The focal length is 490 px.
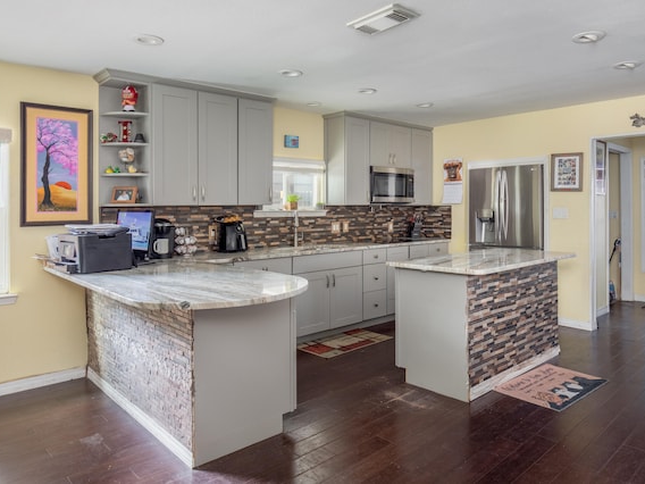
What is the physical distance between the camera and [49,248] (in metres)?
3.56

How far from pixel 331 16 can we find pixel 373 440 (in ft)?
7.79

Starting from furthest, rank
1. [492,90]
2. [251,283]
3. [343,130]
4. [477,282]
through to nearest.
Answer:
1. [343,130]
2. [492,90]
3. [477,282]
4. [251,283]

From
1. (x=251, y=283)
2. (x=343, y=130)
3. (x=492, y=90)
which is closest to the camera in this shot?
(x=251, y=283)

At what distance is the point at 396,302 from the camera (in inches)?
144

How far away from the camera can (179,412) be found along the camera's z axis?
254 cm

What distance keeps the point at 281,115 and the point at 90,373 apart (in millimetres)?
3036

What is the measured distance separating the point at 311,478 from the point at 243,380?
604mm

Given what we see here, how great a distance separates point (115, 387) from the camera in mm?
3326

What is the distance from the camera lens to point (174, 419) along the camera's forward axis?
260cm

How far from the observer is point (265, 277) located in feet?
9.50

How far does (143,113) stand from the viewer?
395 cm

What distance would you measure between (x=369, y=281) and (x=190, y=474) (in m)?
3.11

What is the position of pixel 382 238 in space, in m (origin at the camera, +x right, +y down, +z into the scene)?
(0.77, -0.05, 6.27)

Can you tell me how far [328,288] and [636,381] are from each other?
2.63m

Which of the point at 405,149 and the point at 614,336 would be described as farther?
the point at 405,149

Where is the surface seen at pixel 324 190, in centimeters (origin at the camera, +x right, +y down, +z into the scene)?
(2, -59, 559)

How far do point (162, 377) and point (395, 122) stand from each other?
4.25 meters

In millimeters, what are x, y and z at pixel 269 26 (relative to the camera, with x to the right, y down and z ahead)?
(-309, -1266, 2886)

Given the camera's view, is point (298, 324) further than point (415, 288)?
Yes

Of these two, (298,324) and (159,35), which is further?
(298,324)

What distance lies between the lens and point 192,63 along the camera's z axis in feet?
11.7

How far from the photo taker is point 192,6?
8.55 ft
